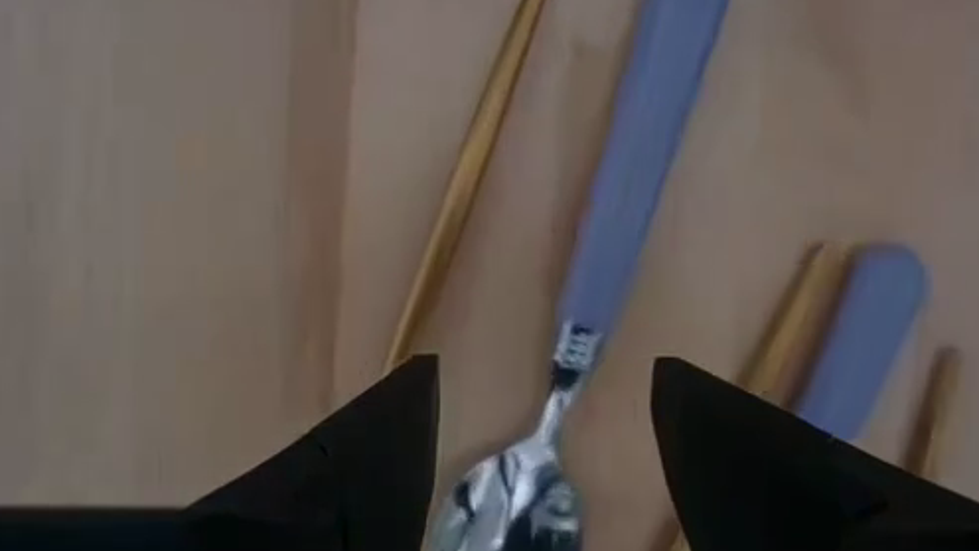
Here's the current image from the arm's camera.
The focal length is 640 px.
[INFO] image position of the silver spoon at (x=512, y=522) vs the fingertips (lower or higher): Lower
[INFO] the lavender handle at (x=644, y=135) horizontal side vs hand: Right
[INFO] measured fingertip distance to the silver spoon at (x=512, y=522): 5 cm
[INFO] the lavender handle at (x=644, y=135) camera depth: 14 cm
